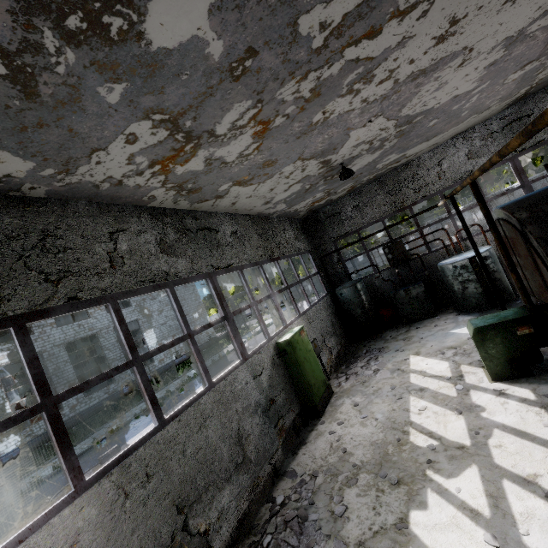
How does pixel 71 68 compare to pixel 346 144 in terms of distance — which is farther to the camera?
pixel 346 144

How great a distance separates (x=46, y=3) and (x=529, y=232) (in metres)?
7.26

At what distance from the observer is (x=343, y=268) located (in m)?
14.6

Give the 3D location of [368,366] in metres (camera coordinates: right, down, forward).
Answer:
(3.47, 3.37, 10.04)

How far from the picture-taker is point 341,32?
148 inches

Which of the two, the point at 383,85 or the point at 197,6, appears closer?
the point at 197,6

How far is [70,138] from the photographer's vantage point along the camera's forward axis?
3574mm

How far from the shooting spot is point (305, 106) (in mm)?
5066

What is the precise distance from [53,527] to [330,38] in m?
7.08

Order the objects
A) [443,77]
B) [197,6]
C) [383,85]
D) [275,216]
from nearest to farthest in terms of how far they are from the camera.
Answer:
[197,6], [383,85], [443,77], [275,216]

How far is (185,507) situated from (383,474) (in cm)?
356

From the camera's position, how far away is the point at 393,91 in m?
5.86

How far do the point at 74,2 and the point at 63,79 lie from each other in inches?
31.1

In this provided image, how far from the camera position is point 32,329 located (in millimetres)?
22719

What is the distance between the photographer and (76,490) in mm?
3512

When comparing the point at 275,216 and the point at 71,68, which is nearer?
the point at 71,68

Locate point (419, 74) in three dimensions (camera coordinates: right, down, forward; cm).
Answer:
(298, -411, 563)

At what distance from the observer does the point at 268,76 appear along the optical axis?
3.97 metres

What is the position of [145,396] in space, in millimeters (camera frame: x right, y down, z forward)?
(-2195, 2093, 4699)

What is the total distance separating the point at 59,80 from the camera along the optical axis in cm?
282

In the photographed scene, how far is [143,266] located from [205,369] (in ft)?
8.25

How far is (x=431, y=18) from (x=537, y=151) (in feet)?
130

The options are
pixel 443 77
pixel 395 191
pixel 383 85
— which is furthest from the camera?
pixel 395 191
